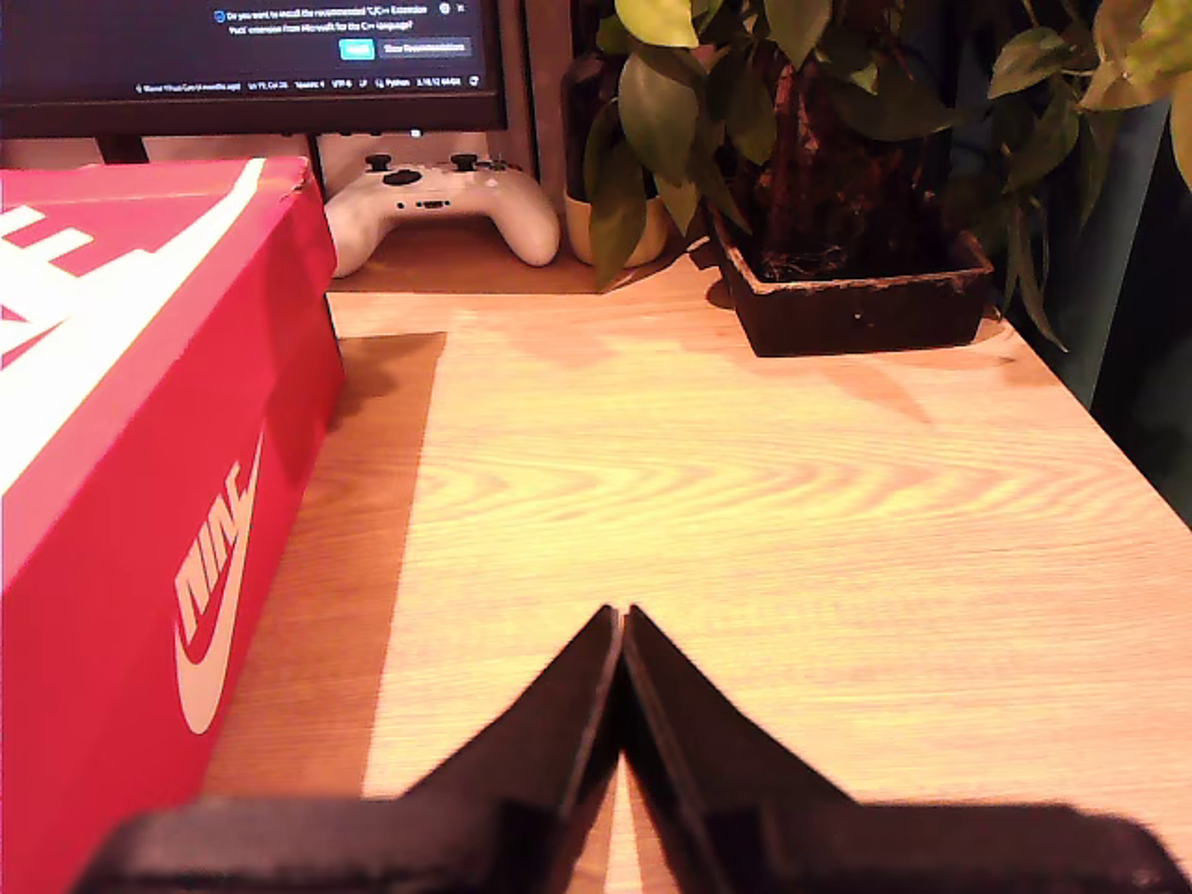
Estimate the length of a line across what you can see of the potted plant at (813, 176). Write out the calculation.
Real size ≈ 25.7 cm
Edge pixels: (587, 176), (1103, 176)
Size in pixels = 1103 - 587 = 516 px
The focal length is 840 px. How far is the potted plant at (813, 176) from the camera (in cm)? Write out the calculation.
Distance = focal length * real size / size in pixels = 840 * 25.7 / 516 = 41.8 cm
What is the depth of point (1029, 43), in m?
0.357
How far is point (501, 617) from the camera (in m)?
0.303
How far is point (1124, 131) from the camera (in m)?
0.469
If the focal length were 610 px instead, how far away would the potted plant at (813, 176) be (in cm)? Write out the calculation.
Distance = focal length * real size / size in pixels = 610 * 25.7 / 516 = 30.4 cm
